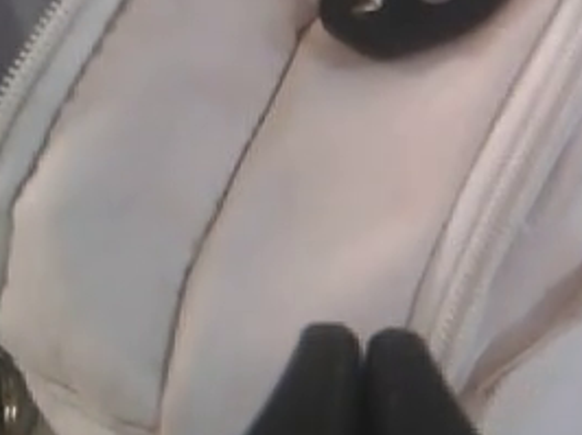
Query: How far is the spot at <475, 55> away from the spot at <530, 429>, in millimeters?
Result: Approximately 187 mm
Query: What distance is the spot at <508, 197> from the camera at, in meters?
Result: Approximately 0.186 m
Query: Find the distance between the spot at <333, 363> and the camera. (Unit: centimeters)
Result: Approximately 10.6 cm
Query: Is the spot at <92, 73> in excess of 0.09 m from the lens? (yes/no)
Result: Yes
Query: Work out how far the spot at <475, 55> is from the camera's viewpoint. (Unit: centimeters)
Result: Approximately 19.5 cm
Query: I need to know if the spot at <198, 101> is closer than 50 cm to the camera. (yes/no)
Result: Yes
